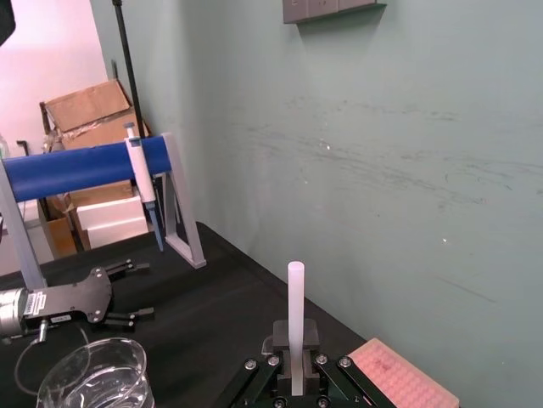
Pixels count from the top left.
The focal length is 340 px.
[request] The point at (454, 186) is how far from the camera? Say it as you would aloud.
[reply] twenty-four inches
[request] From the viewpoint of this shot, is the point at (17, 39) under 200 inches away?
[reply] yes
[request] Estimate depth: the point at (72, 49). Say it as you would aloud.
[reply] eighty-eight inches
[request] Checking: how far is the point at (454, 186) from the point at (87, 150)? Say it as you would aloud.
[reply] twenty-six inches
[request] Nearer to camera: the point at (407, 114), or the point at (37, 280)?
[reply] the point at (37, 280)
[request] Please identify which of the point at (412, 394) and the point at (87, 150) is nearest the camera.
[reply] the point at (412, 394)
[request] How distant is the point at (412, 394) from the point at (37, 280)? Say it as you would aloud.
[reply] twenty-two inches
